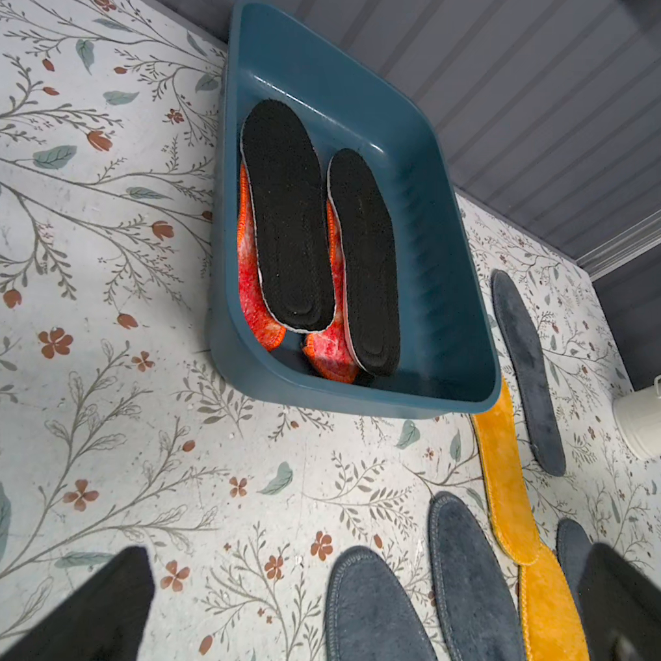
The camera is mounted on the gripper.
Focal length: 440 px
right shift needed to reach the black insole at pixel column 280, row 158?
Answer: no
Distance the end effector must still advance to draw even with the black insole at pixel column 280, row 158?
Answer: approx. 33.9 centimeters
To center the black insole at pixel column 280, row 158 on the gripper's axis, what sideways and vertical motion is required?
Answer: 7.3 centimeters left and 3.2 centimeters up
